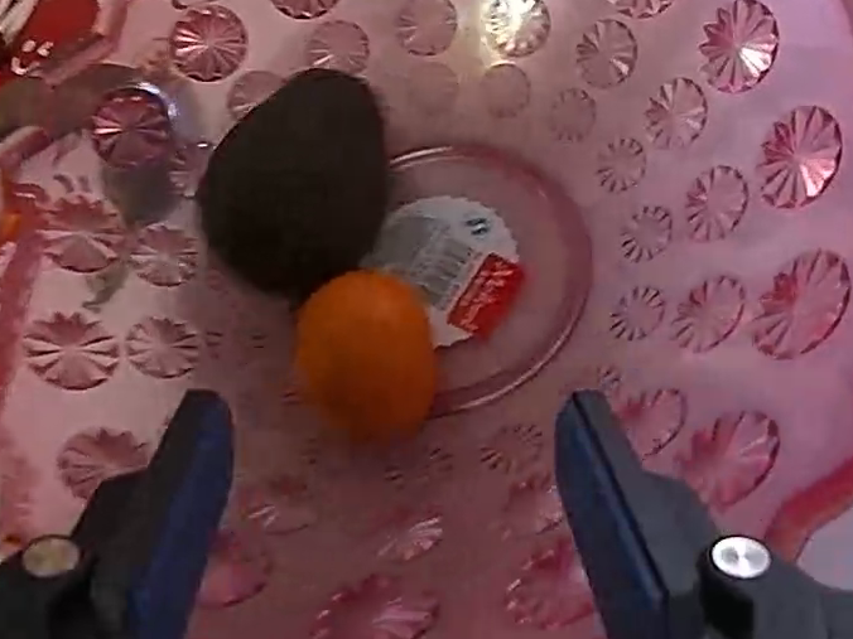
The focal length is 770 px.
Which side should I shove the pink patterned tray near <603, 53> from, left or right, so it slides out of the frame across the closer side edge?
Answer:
Left.
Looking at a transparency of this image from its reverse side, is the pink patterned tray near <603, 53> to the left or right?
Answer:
Left.
